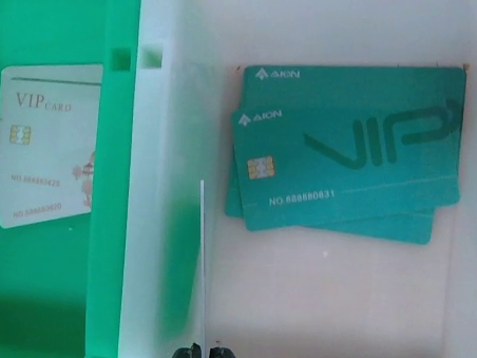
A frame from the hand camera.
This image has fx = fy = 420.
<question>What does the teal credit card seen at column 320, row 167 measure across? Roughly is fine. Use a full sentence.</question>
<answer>The width across the teal credit card seen at column 320, row 167 works out to 5 cm.</answer>
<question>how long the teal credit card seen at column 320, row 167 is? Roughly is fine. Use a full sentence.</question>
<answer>At full length, the teal credit card seen at column 320, row 167 measures close to 9 cm.</answer>
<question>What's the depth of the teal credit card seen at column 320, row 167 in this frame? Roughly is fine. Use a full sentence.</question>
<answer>The depth of the teal credit card seen at column 320, row 167 is 17 cm.</answer>
